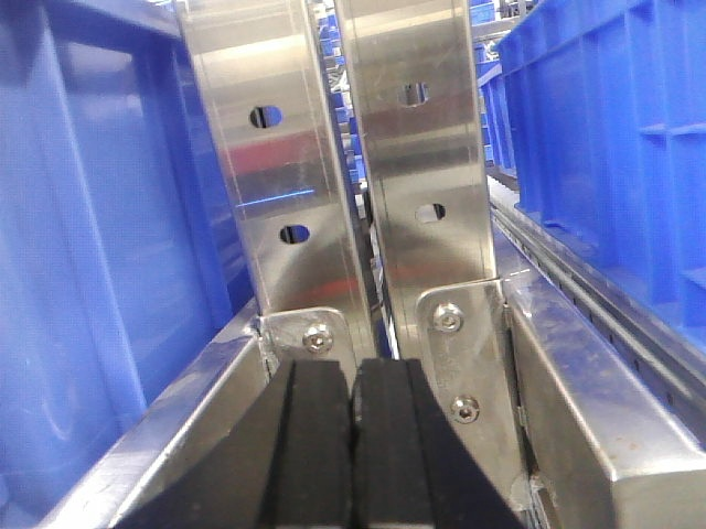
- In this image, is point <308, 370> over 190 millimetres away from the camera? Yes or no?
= No
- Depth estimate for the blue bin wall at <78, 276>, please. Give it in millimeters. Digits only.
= 211
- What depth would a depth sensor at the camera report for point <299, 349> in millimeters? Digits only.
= 227
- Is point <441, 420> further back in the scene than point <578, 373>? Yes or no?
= No
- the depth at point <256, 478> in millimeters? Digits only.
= 71
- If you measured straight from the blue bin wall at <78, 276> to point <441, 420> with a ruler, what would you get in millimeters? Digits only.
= 172
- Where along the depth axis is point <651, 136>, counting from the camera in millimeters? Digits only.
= 237
